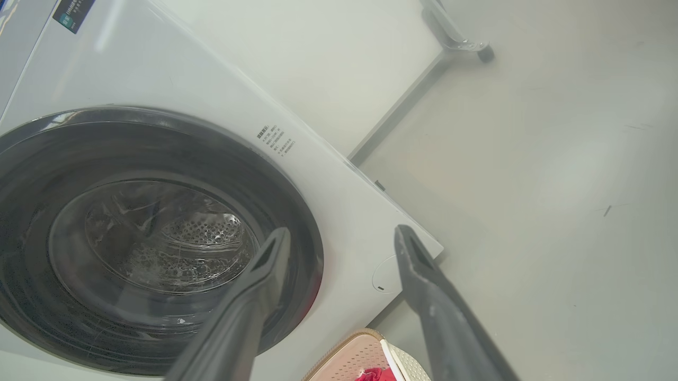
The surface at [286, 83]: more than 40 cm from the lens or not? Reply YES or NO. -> YES
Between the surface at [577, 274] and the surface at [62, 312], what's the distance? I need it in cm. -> 77.9 cm
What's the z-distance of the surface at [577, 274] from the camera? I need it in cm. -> 39.5 cm
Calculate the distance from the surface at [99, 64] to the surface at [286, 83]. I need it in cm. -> 66.5 cm
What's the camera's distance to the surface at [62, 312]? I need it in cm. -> 35.7 cm
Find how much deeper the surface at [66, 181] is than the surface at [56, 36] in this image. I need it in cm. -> 4.7 cm
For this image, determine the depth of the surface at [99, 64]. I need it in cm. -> 27.4 cm
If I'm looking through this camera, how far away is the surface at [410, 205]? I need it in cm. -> 75.9 cm
